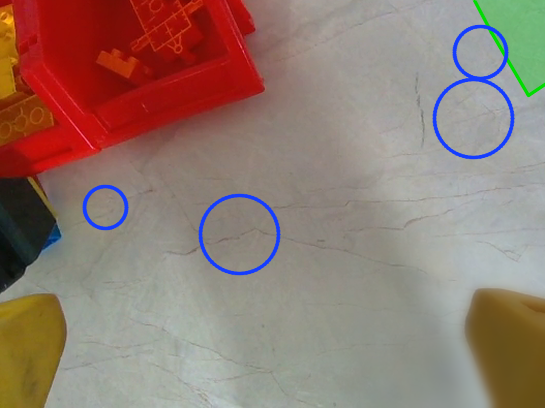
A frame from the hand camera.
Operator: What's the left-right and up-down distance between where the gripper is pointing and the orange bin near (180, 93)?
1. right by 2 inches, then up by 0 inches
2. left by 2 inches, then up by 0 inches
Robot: 2
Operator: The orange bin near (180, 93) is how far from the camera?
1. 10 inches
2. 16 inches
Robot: 1
